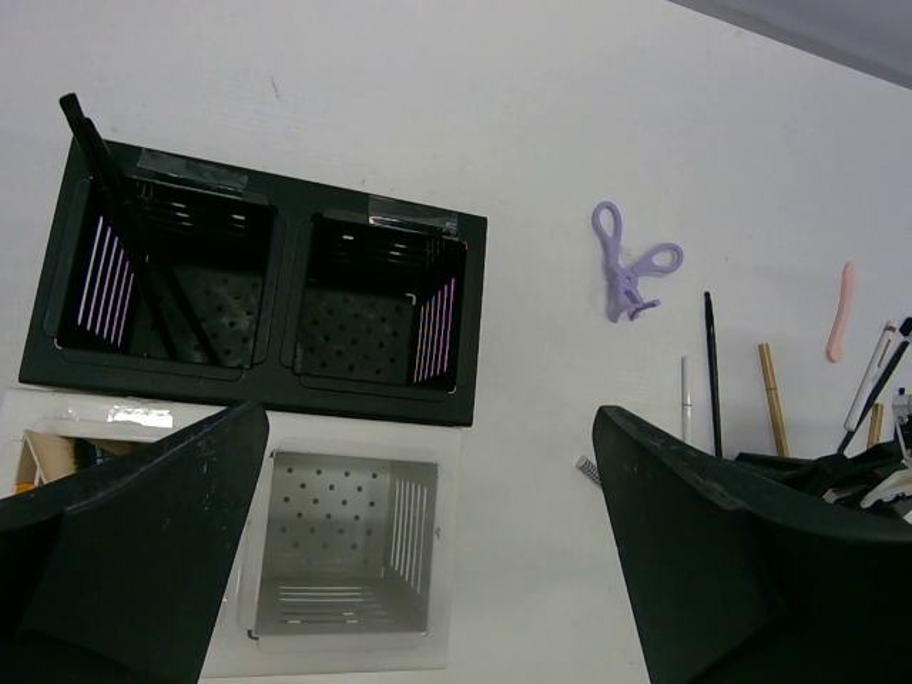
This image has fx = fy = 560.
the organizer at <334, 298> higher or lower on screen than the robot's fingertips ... higher
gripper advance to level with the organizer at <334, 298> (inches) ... 6.7
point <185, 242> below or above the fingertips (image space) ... above
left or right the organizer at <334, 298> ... left
